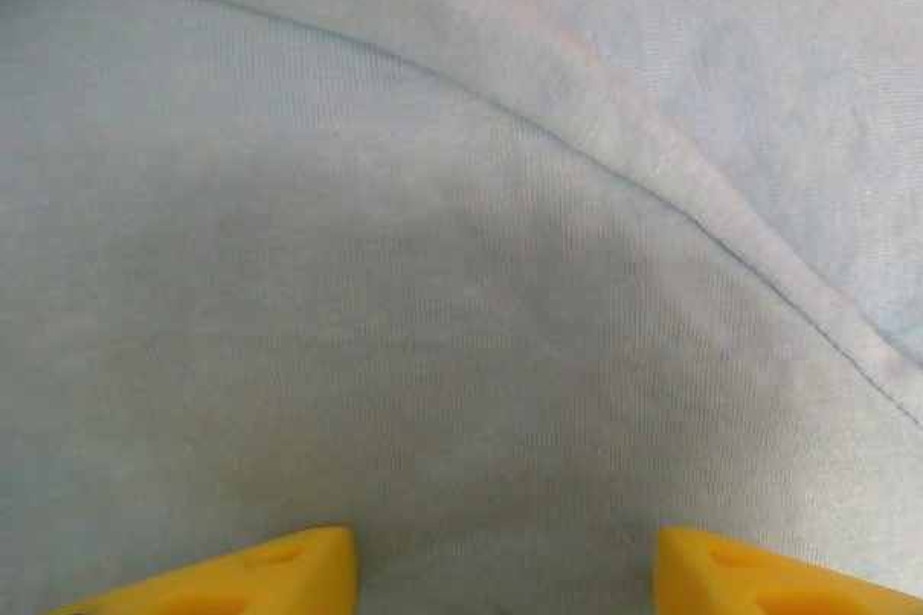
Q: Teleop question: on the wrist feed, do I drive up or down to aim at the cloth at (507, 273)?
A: up
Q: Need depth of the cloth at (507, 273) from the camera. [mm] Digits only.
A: 97
